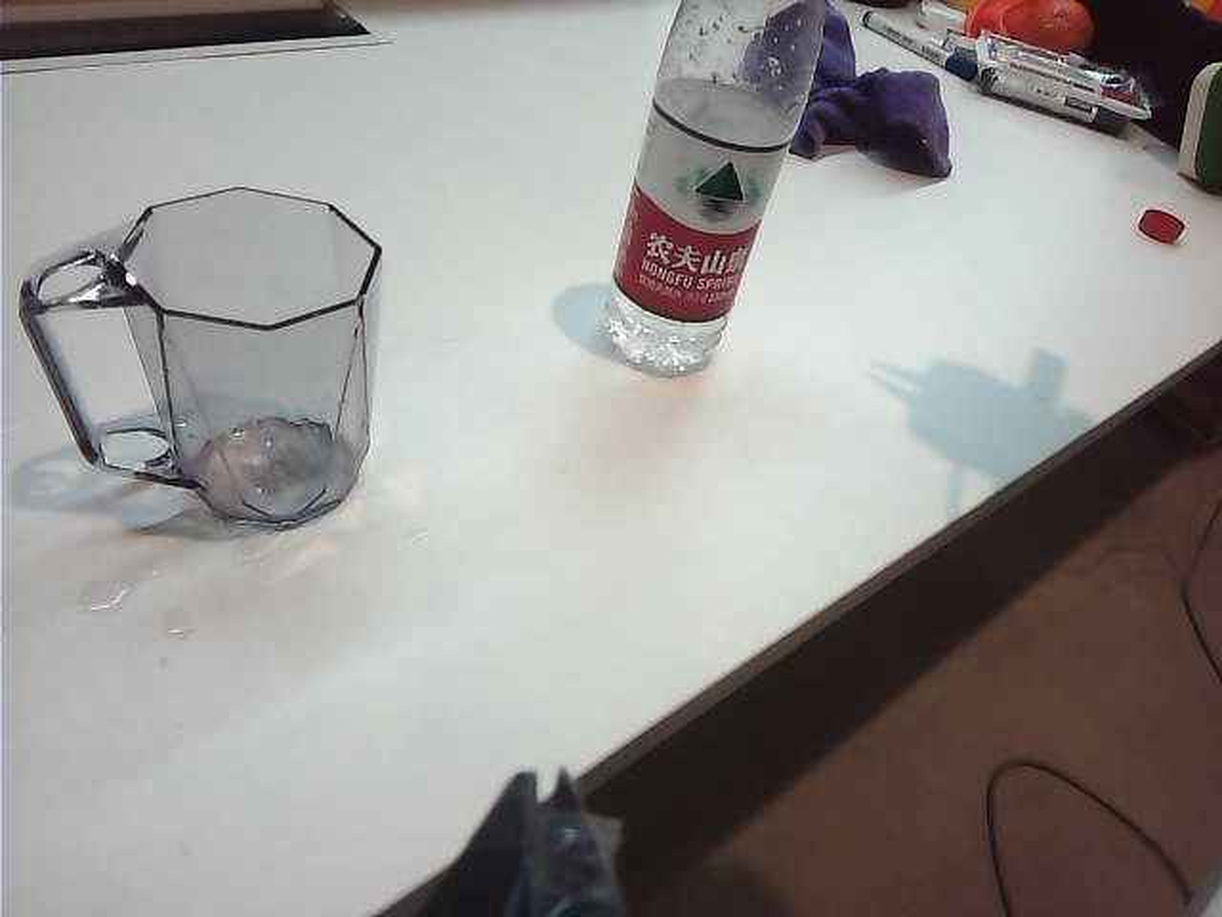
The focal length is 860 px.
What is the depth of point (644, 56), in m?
0.755
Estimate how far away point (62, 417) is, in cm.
35.2
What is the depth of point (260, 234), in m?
0.317
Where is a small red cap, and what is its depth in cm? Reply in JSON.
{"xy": [1159, 228], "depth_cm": 69.6}
